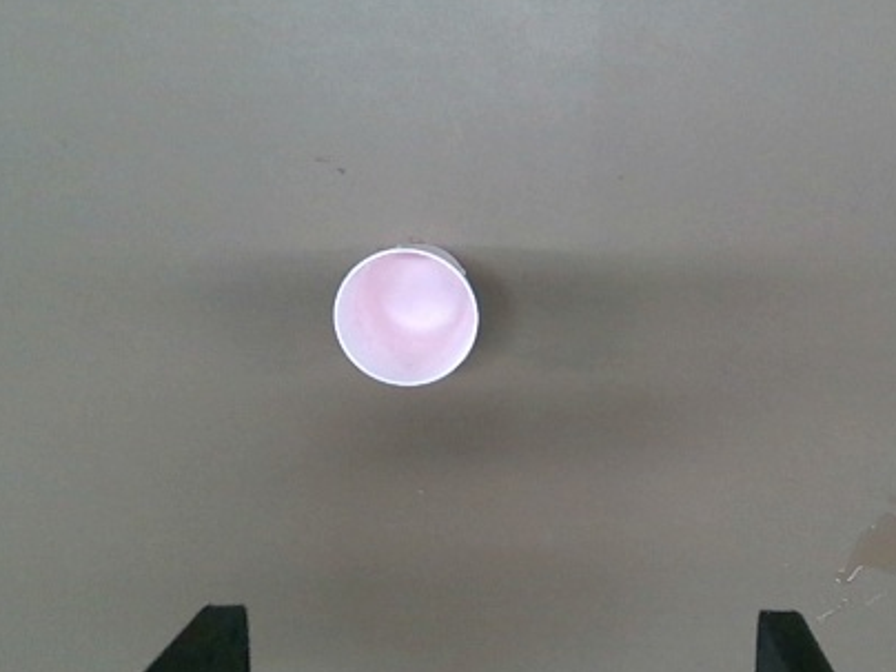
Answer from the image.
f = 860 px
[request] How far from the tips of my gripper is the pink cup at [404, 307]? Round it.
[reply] 0.39 meters.
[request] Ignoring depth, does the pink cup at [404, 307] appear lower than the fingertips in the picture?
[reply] No.
